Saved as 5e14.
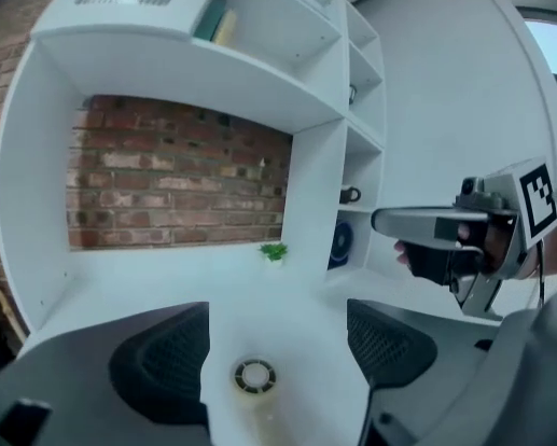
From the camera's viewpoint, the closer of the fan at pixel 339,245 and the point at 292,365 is the point at 292,365.
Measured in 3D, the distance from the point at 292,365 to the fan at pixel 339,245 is 44 cm.
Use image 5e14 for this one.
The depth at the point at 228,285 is 44 cm.
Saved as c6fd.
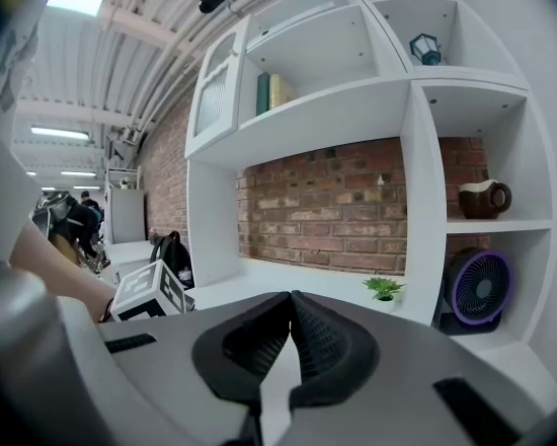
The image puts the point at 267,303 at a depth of 9 cm.
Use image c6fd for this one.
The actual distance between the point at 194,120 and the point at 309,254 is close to 73 cm.
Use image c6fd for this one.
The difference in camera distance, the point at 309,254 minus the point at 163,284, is 50 cm.
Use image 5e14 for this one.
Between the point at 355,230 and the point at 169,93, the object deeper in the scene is the point at 355,230.
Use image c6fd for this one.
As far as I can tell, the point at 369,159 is 48 cm from the camera.
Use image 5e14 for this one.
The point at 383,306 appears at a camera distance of 7 cm.
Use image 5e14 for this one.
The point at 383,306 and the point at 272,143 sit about 70 cm from each other.
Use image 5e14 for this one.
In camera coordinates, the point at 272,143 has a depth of 65 cm.
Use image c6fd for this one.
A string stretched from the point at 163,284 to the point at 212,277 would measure 56 cm.
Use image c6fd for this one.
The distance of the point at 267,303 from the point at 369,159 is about 58 cm.
